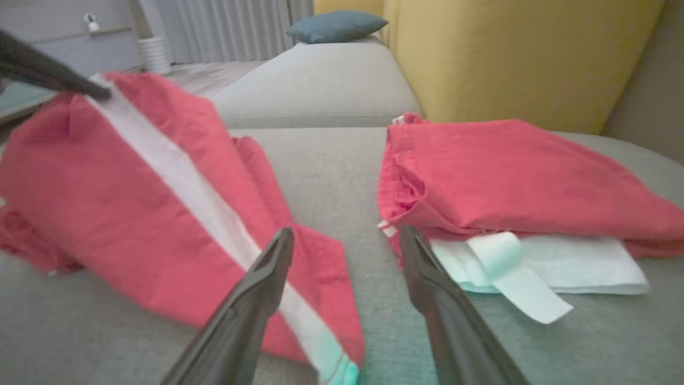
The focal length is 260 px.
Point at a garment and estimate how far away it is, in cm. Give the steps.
Position in the image: (148, 195)
Endpoints: (160, 313), (232, 137)
Size in the image = sqrt((232 - 160)^2 + (313 - 137)^2) = 190 px
Physical size: about 12.3 cm
Distance from the camera = focal length * physical size / size in the image = 260 * 12.3 / 190 = 16.8 cm
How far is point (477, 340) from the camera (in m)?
0.062
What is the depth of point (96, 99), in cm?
19.3
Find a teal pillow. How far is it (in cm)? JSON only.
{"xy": [340, 25], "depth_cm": 142.9}
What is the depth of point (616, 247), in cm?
16.1
